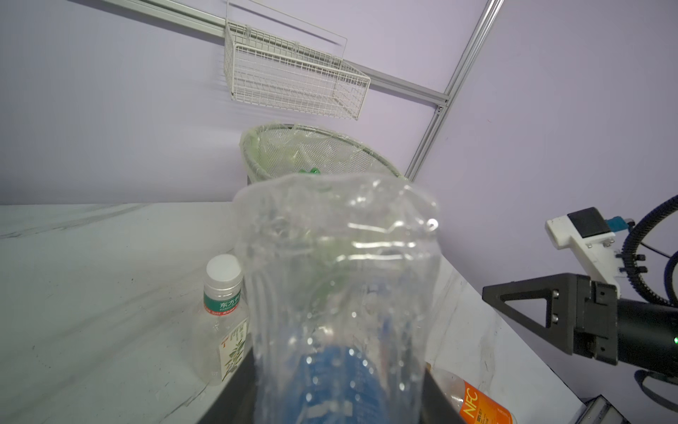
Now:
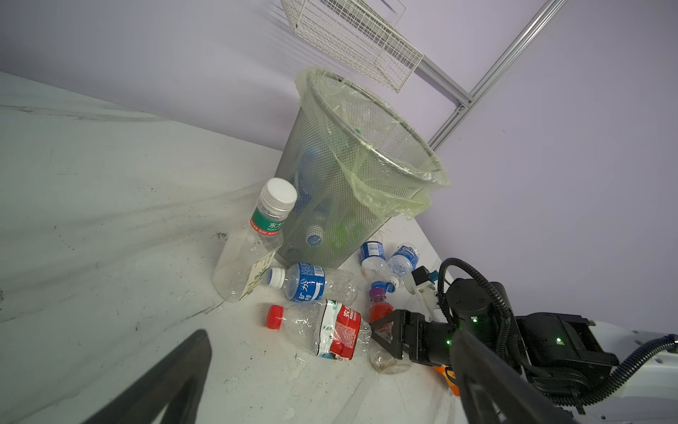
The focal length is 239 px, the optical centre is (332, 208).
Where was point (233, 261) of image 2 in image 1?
[200, 346]
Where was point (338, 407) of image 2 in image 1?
out of view
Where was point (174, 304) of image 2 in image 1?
[152, 403]
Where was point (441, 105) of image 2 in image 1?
[417, 112]
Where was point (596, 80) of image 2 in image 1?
[568, 45]
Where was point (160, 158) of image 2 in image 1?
[140, 245]
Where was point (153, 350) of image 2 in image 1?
out of view
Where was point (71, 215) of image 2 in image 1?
[49, 330]
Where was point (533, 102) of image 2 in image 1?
[509, 85]
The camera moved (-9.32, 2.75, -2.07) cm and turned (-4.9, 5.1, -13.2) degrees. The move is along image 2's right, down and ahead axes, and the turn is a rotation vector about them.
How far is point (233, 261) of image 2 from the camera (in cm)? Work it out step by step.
Same point in image 1: (200, 346)
Lens distortion: small, but non-square pixels can throw off triangulation
Depth by eye: about 32.1 cm
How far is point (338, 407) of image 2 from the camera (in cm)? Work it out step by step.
Same point in image 1: out of view, so can't triangulate
Depth by eye: about 35.1 cm
